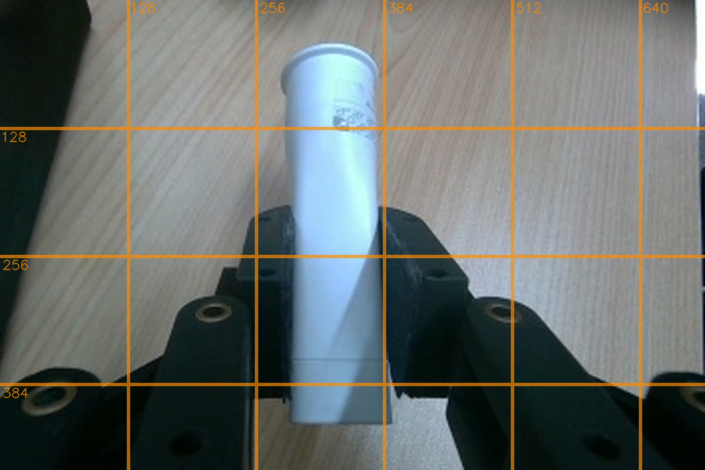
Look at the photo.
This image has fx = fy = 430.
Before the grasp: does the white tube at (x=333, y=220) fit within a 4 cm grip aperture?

Yep.

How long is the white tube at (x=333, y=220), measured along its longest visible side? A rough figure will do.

9 cm.

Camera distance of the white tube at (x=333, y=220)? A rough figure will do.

10 cm.

